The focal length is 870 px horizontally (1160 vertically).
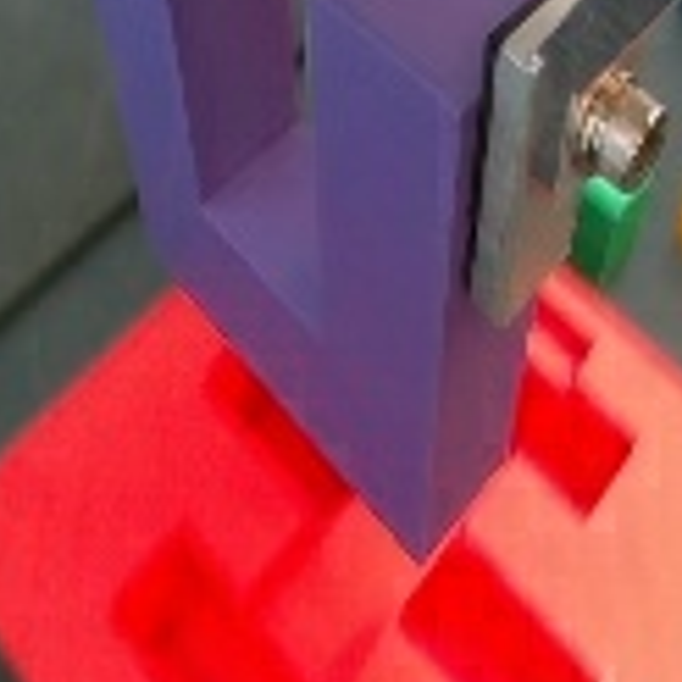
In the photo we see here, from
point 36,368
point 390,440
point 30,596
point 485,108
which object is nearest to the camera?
point 485,108

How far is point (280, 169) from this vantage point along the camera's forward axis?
204 mm

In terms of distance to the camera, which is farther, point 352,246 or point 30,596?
point 30,596

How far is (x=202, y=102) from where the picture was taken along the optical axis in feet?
0.60

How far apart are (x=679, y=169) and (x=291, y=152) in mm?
319

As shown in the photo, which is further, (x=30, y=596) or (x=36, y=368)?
(x=36, y=368)

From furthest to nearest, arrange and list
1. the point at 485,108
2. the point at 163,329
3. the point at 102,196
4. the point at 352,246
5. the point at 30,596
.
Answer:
1. the point at 102,196
2. the point at 163,329
3. the point at 30,596
4. the point at 352,246
5. the point at 485,108

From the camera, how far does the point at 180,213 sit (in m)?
0.21

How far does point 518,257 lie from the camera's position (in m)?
0.13

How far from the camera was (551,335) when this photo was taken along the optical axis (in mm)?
356

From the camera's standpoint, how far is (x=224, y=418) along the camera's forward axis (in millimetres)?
328

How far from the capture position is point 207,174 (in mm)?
195

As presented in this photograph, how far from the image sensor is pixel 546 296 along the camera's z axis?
0.35 metres

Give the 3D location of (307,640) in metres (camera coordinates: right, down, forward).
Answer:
(-0.011, 0.077, 0.296)

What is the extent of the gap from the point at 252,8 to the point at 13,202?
0.27 meters

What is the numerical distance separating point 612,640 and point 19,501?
21.0 cm

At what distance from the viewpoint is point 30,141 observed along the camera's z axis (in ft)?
1.36

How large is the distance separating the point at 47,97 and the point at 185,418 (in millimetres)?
162

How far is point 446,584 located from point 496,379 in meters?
0.17

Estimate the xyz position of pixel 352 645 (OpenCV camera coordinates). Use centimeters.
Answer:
(0.4, 7.8, 29.6)

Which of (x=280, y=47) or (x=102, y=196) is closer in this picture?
(x=280, y=47)

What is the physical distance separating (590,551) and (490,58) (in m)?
0.21

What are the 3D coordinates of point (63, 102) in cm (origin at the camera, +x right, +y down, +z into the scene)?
(-13.2, -8.5, 42.1)
